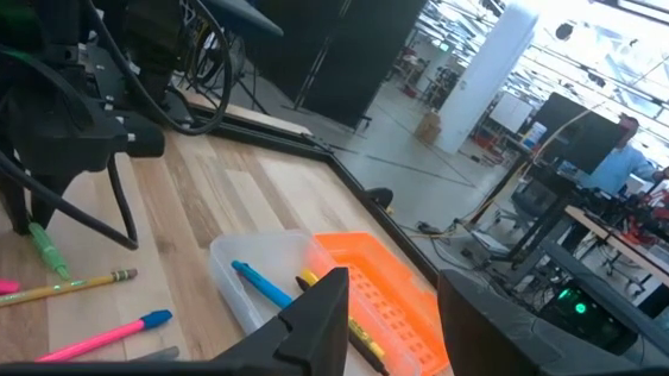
Work out how far the gripper fingertips are from the box at pixel (282,251).
around 355 mm

Is it a move to the right to line the TCP up with the blue pen at pixel (271,292)?
nope

Given the gripper's current pointing direction, how far ahead of the fingertips is the yellow highlighter at pixel (305,274)?
around 305 mm

Say whether I should move up or down, in my camera's view, to point at the blue pen at pixel (271,292).
down

